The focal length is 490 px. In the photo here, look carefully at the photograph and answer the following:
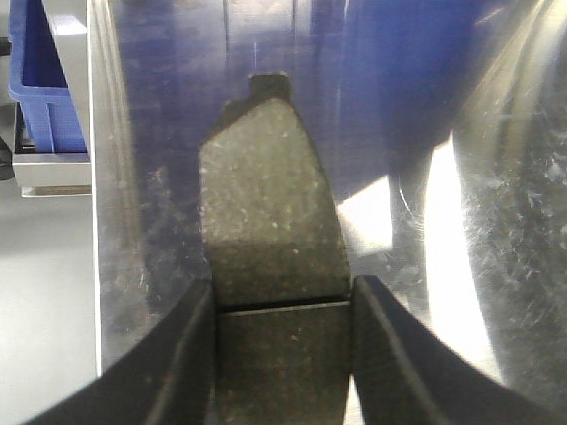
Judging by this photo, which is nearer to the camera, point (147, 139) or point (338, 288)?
point (338, 288)

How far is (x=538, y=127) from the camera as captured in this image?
418mm

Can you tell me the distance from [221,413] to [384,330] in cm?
5.3

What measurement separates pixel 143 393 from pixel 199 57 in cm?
35.5

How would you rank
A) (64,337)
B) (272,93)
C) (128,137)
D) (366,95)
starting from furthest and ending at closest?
(64,337), (366,95), (128,137), (272,93)

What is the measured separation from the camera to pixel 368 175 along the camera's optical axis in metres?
0.357

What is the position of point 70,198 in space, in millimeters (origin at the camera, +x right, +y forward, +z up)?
(-498, 1142, 33)

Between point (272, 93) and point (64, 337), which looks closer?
point (272, 93)

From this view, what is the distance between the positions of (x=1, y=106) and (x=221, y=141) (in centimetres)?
133.9

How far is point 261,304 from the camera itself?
4.60 inches

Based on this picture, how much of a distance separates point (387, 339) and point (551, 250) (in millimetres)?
315

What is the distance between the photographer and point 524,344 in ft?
1.020

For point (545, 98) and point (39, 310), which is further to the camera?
point (39, 310)

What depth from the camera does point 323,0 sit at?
453mm

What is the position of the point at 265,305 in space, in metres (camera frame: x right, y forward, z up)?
(-0.004, 0.117, -0.022)

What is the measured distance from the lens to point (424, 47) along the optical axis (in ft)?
1.445

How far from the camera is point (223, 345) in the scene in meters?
0.117

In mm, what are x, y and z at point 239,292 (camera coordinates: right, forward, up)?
(-11, 116, -19)

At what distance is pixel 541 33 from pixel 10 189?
3.824 feet

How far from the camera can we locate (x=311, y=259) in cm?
11.5

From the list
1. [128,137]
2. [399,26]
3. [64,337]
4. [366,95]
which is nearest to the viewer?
[128,137]

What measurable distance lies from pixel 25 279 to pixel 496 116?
1.031 m

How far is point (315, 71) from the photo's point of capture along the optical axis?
40.3cm
